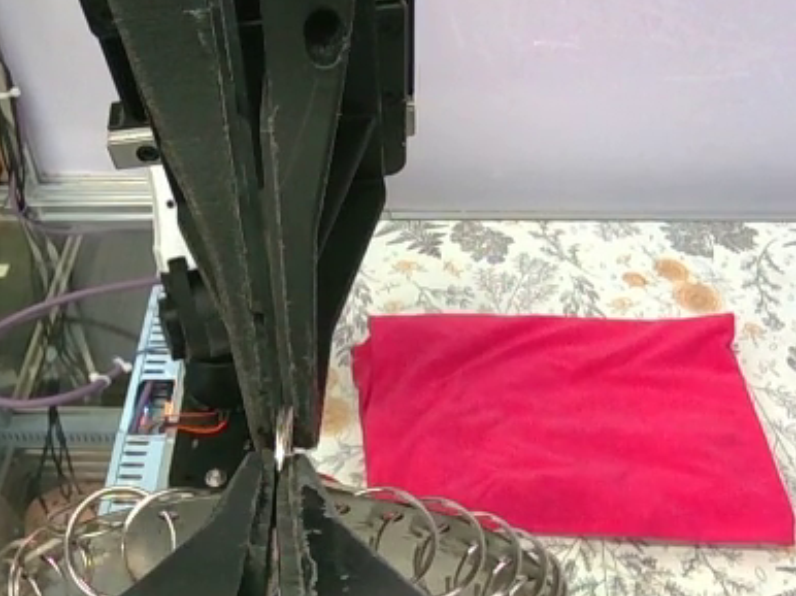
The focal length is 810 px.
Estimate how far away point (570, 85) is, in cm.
76.6
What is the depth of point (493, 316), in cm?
68.4
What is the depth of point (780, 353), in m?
0.665
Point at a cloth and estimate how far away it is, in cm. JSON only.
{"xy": [555, 423], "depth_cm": 60.3}
